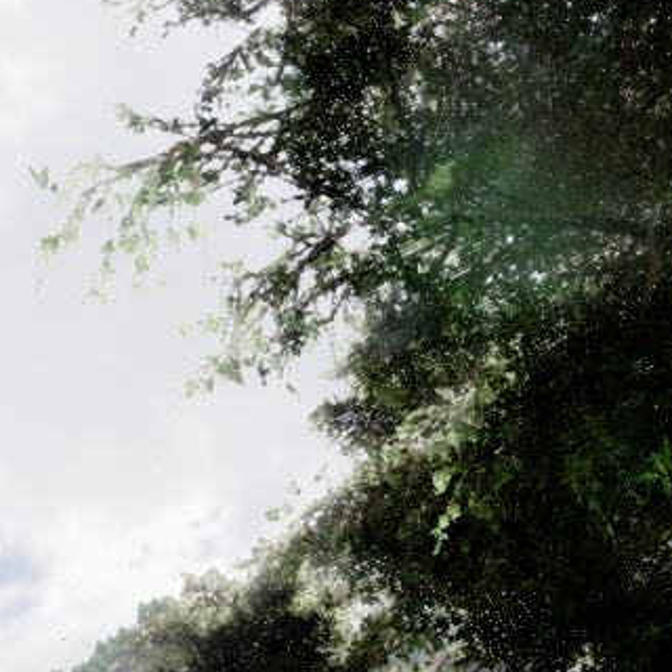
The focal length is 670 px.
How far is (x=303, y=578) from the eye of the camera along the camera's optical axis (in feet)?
67.5

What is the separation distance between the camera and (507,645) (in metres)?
4.33

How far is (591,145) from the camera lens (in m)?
3.08

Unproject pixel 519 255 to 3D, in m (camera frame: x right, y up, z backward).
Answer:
(0.76, 0.33, -2.79)

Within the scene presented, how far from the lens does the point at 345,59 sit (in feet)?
10.4

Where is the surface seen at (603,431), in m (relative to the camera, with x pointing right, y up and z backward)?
(0.96, -0.35, -2.39)

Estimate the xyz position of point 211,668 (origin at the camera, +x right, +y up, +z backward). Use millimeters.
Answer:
(-3788, -10156, -19896)

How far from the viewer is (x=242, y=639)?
21229mm

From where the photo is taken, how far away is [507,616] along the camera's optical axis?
15.1ft

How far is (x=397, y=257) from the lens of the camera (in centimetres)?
273

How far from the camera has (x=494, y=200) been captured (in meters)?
2.51

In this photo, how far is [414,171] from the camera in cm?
240
